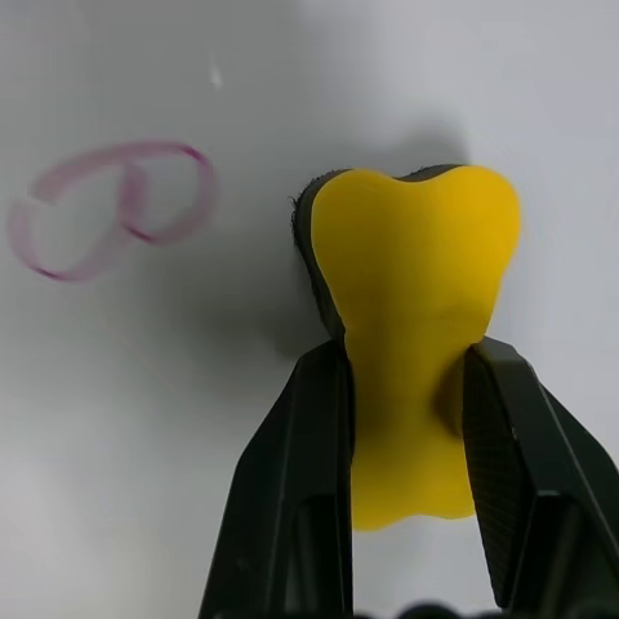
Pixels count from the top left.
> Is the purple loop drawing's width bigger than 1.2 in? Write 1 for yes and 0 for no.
0
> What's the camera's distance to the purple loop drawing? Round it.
3 in.
